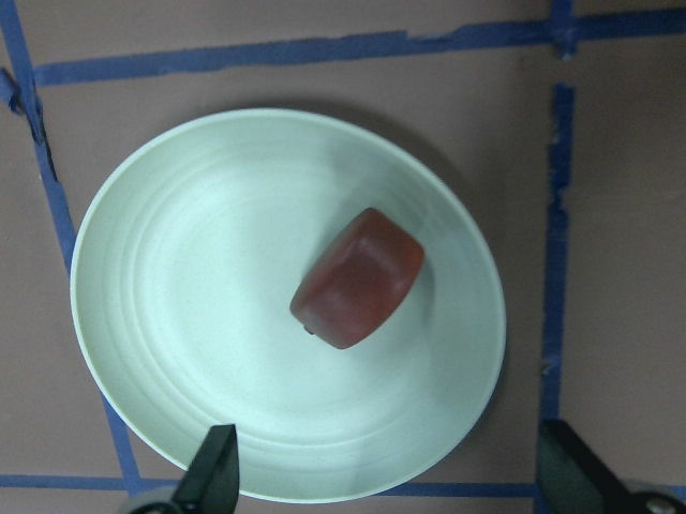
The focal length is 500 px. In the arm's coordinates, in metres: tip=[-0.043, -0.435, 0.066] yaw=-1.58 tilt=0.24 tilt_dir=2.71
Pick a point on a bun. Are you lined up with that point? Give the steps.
Bun: pixel (358, 278)
Going straight down, the gripper lands at: (388, 327)
Gap right in the picture ≈ -0.010 m
Gap up in the picture ≈ 0.039 m
Picture right, in the arm's axes = (cos(yaw), sin(yaw)) = (cos(-1.58), sin(-1.58)) = (-0.009, -1.000)
Picture up, in the arm's axes = (-sin(yaw), cos(yaw)) = (1.000, -0.009)
Move = gap right * picture right + gap up * picture up = -0.010 * (-0.009, -1.000) + 0.039 * (1.000, -0.009) = (0.039, 0.010) m
New position = tip + move = (-0.043, -0.435) + (0.039, 0.010) = (-0.004, -0.425) m
Length of the move = sqrt(0.039^2 + 0.010^2) = 0.040 m
Lined up (within 0.02 m)? 0.040 >= 0.02, so no
